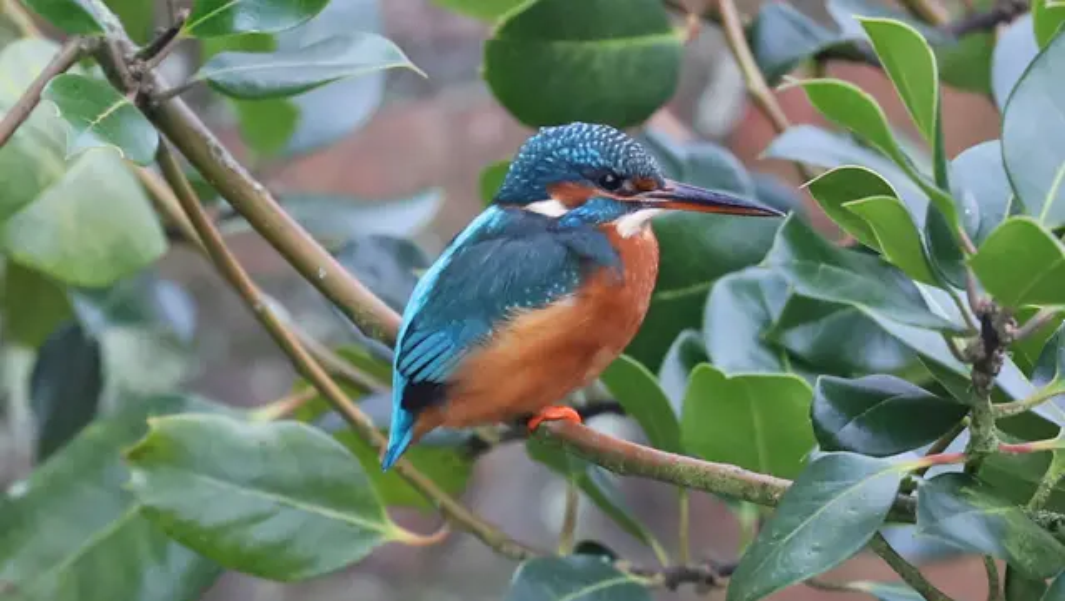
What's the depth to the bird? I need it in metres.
0.488 metres.
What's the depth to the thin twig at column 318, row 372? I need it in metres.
0.533 metres.
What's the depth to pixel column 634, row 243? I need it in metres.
0.507 metres.
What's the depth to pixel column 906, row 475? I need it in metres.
0.415 metres.
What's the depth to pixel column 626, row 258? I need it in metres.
0.500 metres.
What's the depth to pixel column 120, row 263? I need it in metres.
0.548 metres.
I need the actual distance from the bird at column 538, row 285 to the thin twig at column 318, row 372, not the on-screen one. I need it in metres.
0.080 metres.
